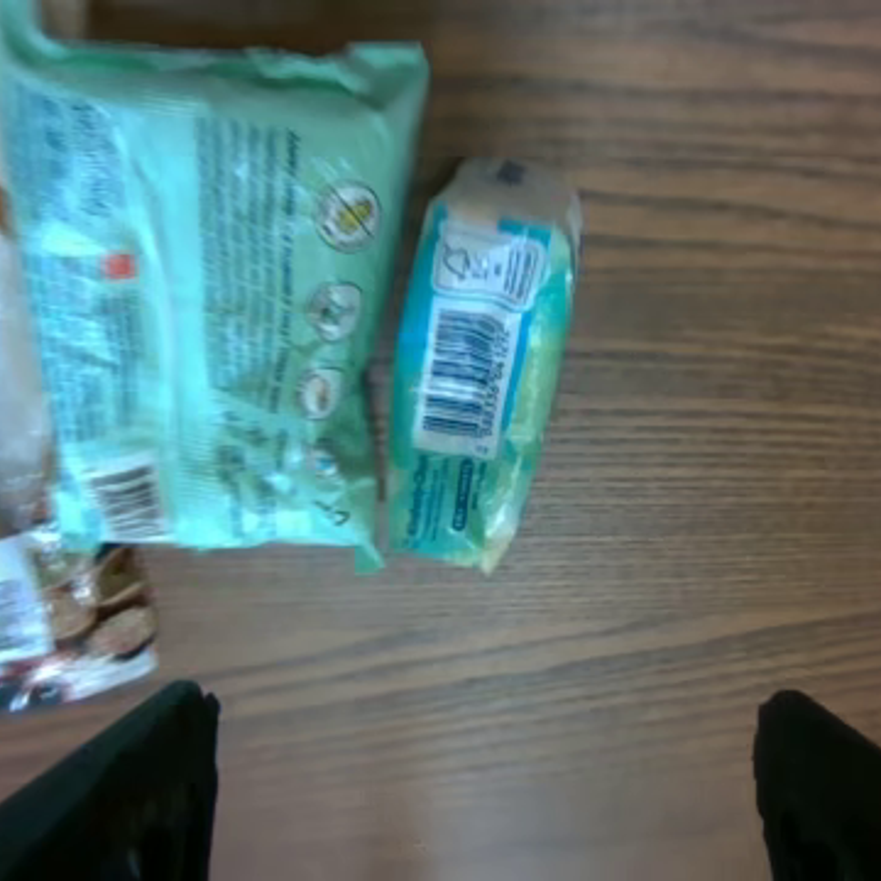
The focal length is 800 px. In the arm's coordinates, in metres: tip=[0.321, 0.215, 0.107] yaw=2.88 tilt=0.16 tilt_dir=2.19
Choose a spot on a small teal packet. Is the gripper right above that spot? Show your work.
Small teal packet: at (473, 368)
Going straight down, the gripper lands at: (463, 447)
Error right in the picture ≈ 0.002 m
Error up in the picture ≈ 0.016 m
Picture right, in the arm's axes = (cos(yaw), sin(yaw)) = (cos(2.88), sin(2.88)) = (-0.966, 0.259)
Picture up, in the arm's axes = (-sin(yaw), cos(yaw)) = (-0.259, -0.966)
Move = error right × picture right + error up × picture up = 0.002 × (-0.966, 0.259) + 0.016 × (-0.259, -0.966) = (-0.006, -0.015) m
Target = tip + move = (0.321, 0.215) + (-0.006, -0.015) = (0.315, 0.200) m
Distance to move = √((-0.006)² + (-0.015)²) = 0.016 m
Lined up (within 0.02 m)? 0.016 < 0.02, so yes
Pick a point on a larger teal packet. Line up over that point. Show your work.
Larger teal packet: at (206, 292)
Going straight down, the gripper lands at: (463, 447)
Error right in the picture ≈ -0.048 m
Error up in the picture ≈ 0.024 m
Picture right, in the arm's axes = (cos(yaw), sin(yaw)) = (cos(2.88), sin(2.88)) = (-0.966, 0.259)
Picture up, in the arm's axes = (-sin(yaw), cos(yaw)) = (-0.259, -0.966)
Move = error right × picture right + error up × picture up = -0.048 × (-0.966, 0.259) + 0.024 × (-0.259, -0.966) = (0.040, -0.036) m
Target = tip + move = (0.321, 0.215) + (0.040, -0.036) = (0.361, 0.179) m
Distance to move = √(0.040² + (-0.036)²) = 0.054 m
Lined up already (within 0.02 m)? 0.054 ≥ 0.02, so no
